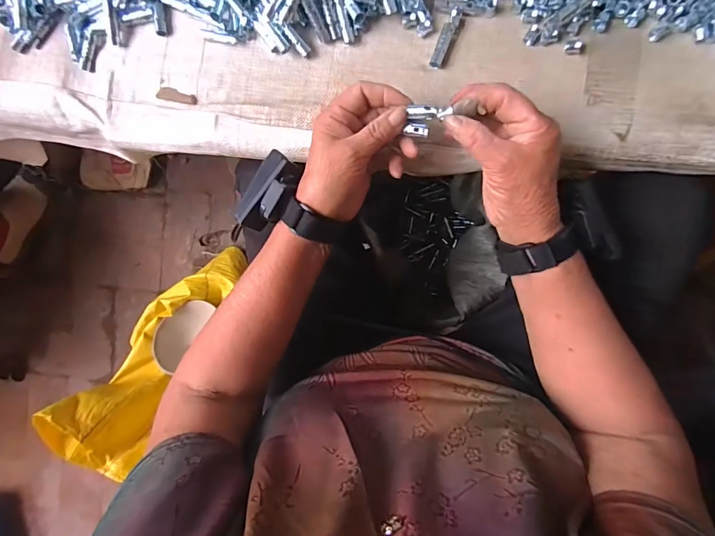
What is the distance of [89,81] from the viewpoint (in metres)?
0.428

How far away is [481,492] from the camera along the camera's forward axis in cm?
26.3

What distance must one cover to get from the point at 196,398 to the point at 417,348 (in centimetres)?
22.2

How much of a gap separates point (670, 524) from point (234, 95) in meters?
0.484

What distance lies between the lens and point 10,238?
0.874m

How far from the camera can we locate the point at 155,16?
1.324 feet

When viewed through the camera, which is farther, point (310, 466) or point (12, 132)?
point (12, 132)

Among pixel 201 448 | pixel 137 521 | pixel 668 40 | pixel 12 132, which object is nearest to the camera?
pixel 137 521

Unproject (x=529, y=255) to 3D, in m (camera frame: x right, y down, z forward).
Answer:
(0.136, -0.010, 0.313)

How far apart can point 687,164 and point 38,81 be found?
2.147 feet

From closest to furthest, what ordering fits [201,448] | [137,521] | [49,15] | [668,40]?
[137,521], [201,448], [668,40], [49,15]

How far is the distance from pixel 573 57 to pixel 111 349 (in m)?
1.057

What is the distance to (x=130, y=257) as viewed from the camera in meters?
0.933

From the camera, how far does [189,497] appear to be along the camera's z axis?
0.265 meters

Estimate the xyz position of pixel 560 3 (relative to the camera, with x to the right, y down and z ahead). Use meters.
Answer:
(0.177, -0.231, 0.344)

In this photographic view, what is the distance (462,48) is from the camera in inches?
14.49

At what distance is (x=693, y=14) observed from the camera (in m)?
0.333

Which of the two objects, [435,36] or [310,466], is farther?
[435,36]

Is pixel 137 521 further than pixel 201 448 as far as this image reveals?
No

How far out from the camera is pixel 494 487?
264mm

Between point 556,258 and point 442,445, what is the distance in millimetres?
169

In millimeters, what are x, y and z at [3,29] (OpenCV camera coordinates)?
(-387, -260, 429)

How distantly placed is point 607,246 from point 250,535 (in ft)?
1.101
